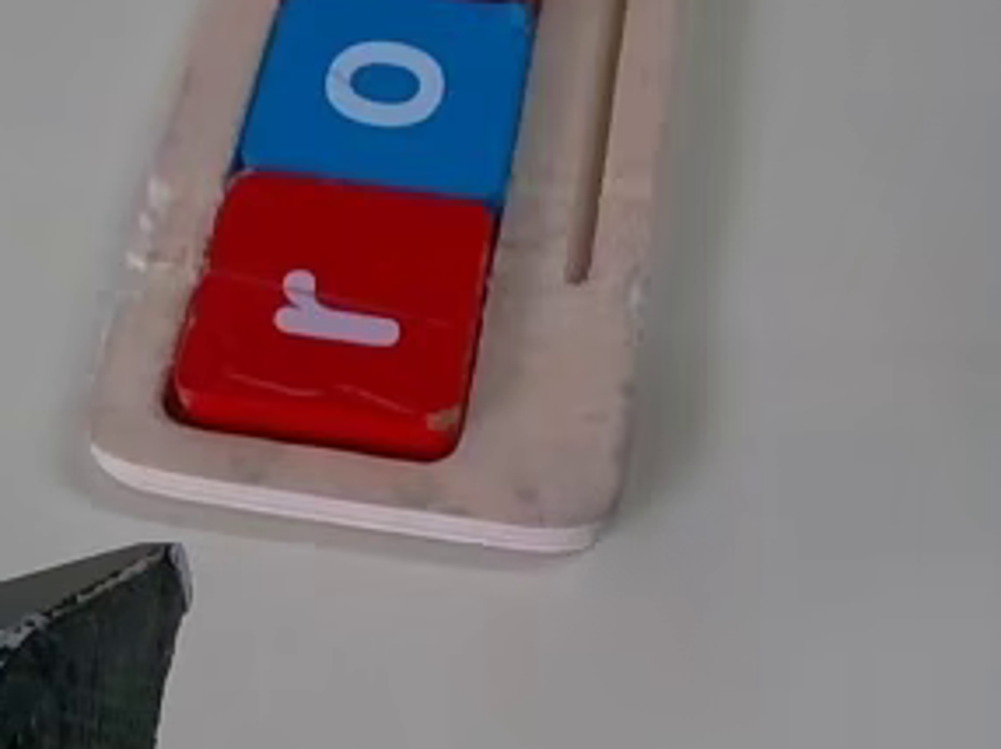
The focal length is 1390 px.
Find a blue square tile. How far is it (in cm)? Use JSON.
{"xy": [386, 85], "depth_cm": 16.6}
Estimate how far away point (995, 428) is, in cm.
16.2
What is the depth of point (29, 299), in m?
0.156
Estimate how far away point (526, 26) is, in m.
0.172
